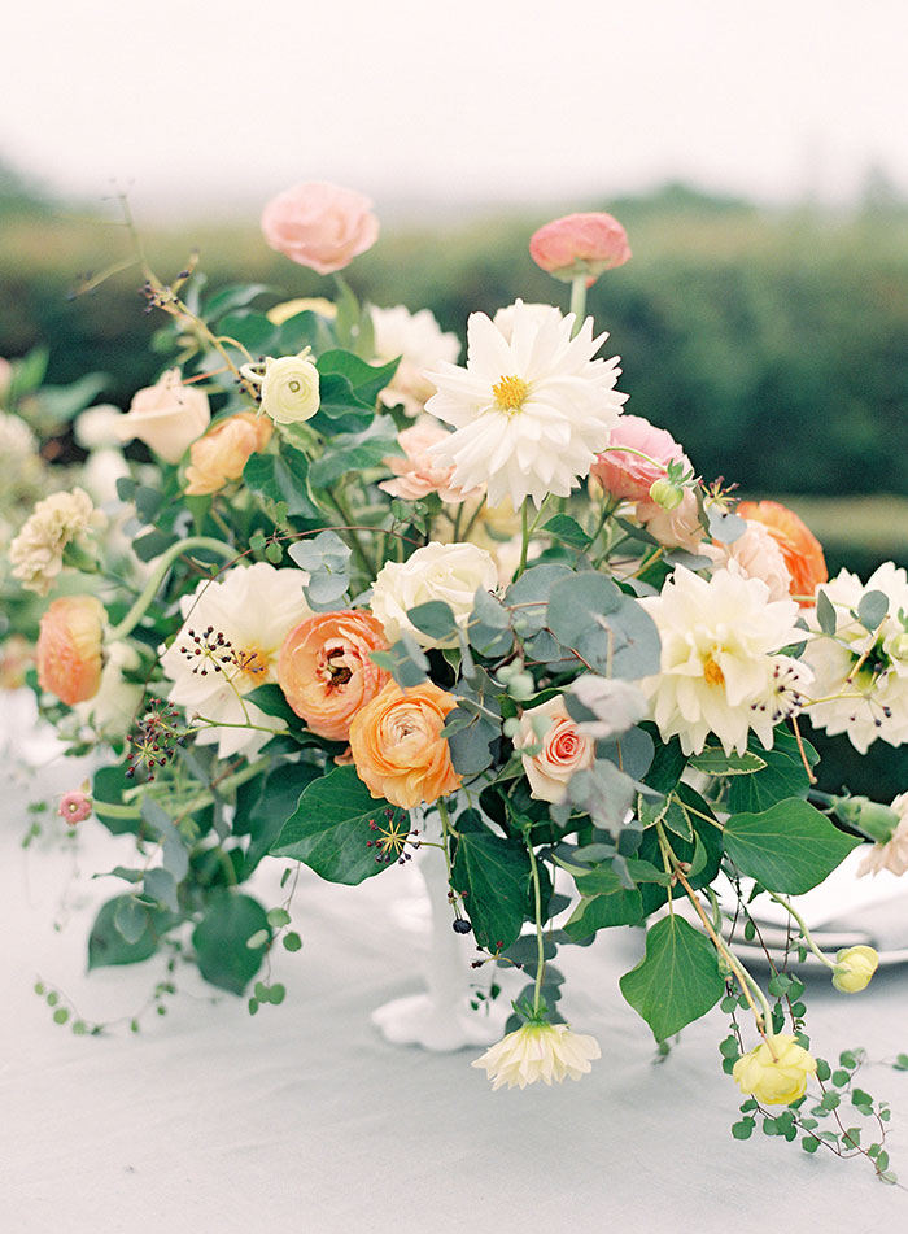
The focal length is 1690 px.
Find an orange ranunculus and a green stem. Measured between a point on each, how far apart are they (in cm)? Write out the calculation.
Orange ranunculus: pixel (405, 745), depth ≈ 89.6 cm
Green stem: pixel (537, 931), depth ≈ 94.5 cm
Difference across the image ≈ 13.0 cm
Depth difference = 94.5 - 89.6 = 4.9 cm
Distance = sqrt(difference across the image^2 + depth difference^2) = sqrt(13.0^2 + 4.9^2) = 13.9 cm
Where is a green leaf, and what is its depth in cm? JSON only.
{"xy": [786, 846], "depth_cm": 90.7}
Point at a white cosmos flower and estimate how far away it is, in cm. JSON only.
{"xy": [527, 405], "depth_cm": 90.3}
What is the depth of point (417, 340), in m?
1.207
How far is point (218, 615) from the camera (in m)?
1.005
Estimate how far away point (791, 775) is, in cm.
94.7
